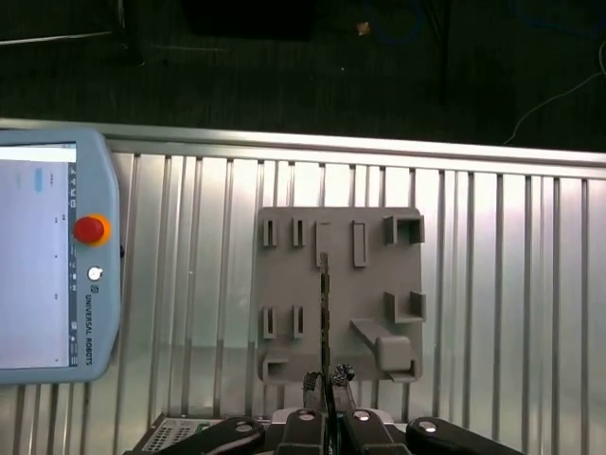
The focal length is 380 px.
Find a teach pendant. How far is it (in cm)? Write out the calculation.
Position in the image: (46, 256)
Edges: (61, 129), (61, 381)
Size in the image = 381 − 129 = 252 px
Physical size ≈ 29.1 cm
Distance = focal length × physical size ÷ size in the image = 380 × 29.1 ÷ 252 = 43.9 cm
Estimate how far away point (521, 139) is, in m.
1.35
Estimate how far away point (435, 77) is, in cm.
134.4
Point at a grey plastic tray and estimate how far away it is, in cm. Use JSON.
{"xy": [379, 260], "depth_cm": 47.7}
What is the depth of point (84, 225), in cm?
40.9
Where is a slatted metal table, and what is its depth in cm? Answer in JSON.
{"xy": [510, 285], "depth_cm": 49.1}
